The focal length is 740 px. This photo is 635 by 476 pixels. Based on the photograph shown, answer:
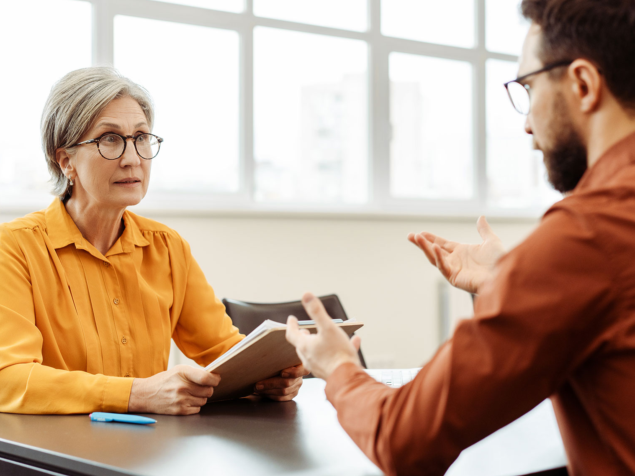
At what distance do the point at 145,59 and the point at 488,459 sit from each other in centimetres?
346

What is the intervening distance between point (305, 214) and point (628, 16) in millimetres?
3470

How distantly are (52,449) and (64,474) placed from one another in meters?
0.05

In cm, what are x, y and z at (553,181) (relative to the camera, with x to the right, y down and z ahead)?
(34, -8, 108)

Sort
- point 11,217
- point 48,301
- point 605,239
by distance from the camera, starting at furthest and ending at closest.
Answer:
point 11,217, point 48,301, point 605,239

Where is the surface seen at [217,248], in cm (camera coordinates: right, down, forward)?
(-55, 6, 407)

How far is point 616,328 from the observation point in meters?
0.87

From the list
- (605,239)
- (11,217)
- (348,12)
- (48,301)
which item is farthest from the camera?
(348,12)

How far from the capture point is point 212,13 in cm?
422

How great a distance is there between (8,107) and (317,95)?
1829mm

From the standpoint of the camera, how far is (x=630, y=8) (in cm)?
94

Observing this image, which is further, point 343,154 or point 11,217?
point 343,154

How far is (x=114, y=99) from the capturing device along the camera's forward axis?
1854 millimetres

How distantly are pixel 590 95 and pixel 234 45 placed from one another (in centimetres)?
359

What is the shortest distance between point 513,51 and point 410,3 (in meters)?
0.92

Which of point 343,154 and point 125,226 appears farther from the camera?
point 343,154

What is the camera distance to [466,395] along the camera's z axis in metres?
0.86

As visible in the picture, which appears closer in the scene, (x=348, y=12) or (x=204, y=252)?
(x=204, y=252)

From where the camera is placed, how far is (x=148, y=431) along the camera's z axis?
1.25m

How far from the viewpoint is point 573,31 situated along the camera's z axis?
38.2 inches

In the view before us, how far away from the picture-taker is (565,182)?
106 cm

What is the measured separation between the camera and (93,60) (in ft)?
12.8

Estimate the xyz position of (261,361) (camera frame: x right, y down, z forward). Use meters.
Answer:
(-0.11, 0.24, 1.42)
